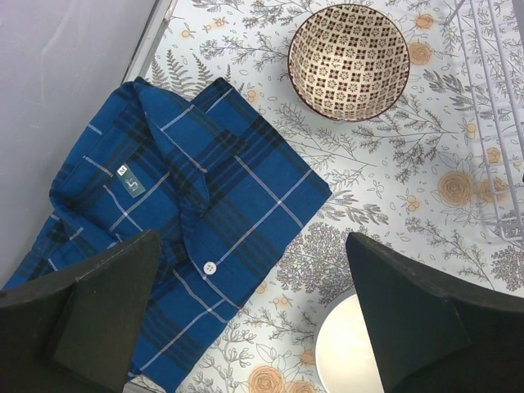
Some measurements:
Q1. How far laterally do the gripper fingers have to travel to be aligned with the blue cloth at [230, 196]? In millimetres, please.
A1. Left 25mm.

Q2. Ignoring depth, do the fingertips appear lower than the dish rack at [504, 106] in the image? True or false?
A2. True.

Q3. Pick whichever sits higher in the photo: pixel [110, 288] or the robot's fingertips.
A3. The robot's fingertips.

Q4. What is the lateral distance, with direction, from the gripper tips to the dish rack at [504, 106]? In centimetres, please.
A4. Right 28.4cm.

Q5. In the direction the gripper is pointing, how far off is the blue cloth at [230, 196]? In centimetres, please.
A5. About 13.2cm.

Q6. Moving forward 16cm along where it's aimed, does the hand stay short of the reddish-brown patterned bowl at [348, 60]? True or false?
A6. True.

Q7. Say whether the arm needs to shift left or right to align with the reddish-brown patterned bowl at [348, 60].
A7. Right.

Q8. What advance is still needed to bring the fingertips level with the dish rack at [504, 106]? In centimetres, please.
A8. About 23.3cm.

